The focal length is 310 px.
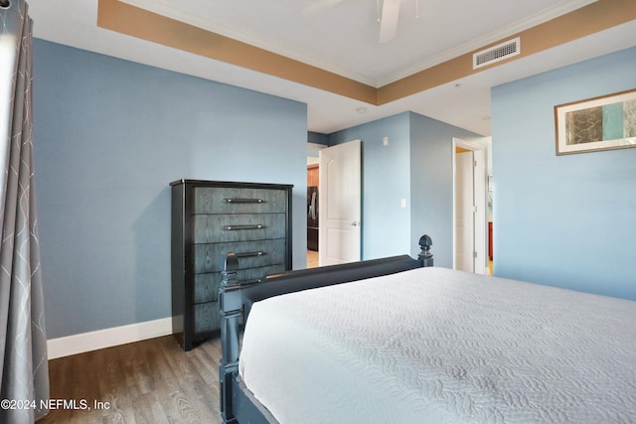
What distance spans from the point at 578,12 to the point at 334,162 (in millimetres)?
3070

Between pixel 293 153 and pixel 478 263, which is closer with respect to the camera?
pixel 293 153

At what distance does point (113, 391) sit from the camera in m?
1.78

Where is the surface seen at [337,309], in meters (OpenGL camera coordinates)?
(0.07, -0.36, -1.17)

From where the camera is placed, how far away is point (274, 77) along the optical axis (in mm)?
2811

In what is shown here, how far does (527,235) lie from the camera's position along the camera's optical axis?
2.85m

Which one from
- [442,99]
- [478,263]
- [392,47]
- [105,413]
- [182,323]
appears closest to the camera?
[105,413]

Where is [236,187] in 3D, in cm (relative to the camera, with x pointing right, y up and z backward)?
(-66, 20, -252)

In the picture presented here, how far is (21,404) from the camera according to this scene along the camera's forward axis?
137 centimetres

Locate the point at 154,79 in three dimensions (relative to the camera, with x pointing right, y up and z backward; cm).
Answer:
(-137, 111, -260)

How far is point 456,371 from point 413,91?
3.03 meters

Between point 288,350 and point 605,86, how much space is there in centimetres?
307

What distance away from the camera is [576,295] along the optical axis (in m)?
1.42

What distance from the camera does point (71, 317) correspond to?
2.26 m

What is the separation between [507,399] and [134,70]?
3065mm

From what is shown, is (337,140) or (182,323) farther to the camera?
(337,140)

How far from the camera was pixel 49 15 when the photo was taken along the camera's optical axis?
6.33 feet

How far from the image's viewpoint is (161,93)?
263 cm

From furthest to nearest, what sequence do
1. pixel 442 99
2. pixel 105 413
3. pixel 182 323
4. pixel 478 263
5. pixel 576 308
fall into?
pixel 478 263 → pixel 442 99 → pixel 182 323 → pixel 105 413 → pixel 576 308

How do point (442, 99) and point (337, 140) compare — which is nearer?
point (442, 99)

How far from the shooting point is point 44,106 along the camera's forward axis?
2.18 meters

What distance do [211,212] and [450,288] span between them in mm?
1757

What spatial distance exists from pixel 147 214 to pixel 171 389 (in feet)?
4.54
